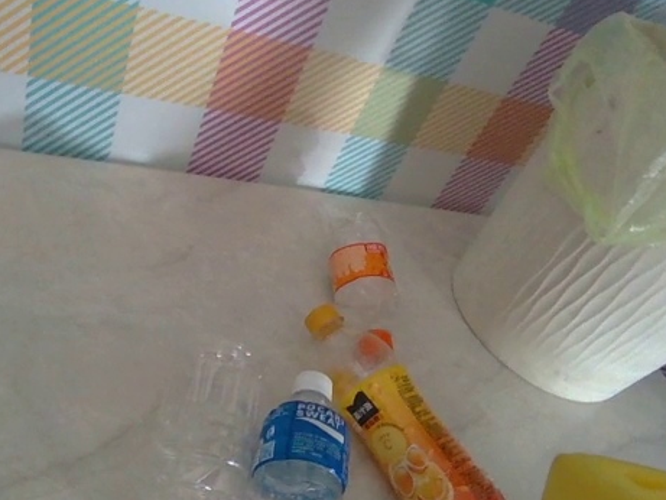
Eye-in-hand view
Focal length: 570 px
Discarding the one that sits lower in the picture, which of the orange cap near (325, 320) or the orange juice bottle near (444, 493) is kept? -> the orange cap
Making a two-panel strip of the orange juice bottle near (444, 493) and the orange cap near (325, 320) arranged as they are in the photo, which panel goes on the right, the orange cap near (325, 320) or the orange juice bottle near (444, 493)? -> the orange juice bottle
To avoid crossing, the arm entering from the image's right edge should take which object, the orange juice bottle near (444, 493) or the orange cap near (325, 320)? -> the orange juice bottle
